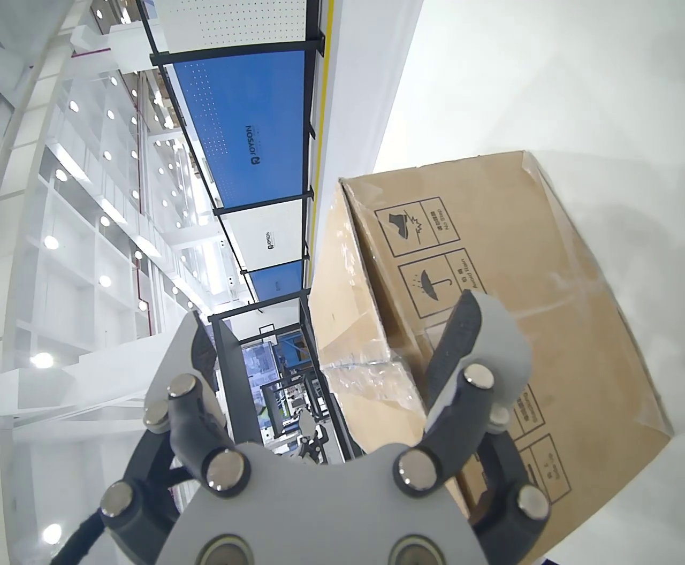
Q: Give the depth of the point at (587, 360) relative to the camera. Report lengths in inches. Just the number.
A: 6.1
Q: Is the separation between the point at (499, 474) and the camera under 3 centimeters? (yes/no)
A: No
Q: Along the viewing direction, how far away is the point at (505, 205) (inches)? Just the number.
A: 6.9
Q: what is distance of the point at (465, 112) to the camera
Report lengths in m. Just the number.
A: 0.235
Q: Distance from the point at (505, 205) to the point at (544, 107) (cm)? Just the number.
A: 8.0
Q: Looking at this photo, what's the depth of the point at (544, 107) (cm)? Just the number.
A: 17.2
